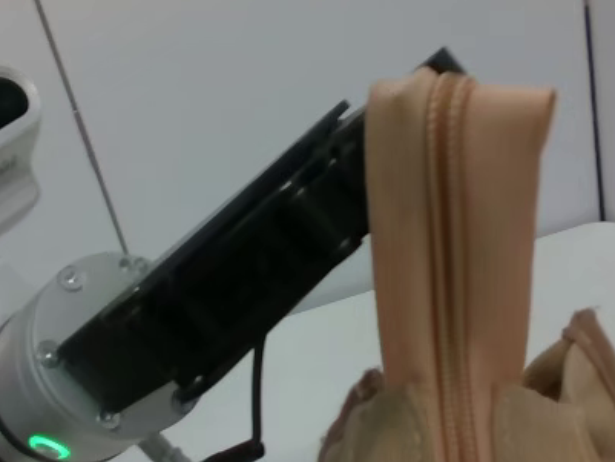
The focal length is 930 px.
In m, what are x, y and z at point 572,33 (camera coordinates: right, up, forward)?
(0.210, 0.156, 0.757)

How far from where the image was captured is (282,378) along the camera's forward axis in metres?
0.68

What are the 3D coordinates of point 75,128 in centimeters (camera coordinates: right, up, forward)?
(-17.2, 7.6, 69.3)

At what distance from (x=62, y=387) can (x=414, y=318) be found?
11.0 centimetres

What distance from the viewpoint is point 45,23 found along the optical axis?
0.66 meters

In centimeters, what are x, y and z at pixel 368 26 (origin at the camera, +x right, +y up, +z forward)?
(4.6, 15.4, 71.7)

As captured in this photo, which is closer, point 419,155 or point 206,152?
point 419,155

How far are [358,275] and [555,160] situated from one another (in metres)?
0.19

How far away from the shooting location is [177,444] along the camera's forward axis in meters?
0.64

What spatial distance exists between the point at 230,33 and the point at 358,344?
0.25m

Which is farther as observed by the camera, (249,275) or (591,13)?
(591,13)

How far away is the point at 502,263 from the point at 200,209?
0.61 metres

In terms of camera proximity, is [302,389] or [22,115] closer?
[22,115]

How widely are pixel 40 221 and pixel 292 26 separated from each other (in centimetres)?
24.1

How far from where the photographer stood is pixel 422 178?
132mm

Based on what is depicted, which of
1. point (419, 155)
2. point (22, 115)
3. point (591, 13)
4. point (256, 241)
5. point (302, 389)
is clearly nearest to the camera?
point (419, 155)

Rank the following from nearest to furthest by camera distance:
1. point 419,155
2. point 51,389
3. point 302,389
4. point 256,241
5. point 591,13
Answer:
point 419,155
point 256,241
point 51,389
point 302,389
point 591,13

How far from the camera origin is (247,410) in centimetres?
65.5

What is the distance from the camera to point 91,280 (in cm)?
23.2

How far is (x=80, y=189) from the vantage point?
2.327 ft

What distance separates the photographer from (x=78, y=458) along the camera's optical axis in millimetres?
243

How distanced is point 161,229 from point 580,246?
13.39 inches

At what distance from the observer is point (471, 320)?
0.463 feet
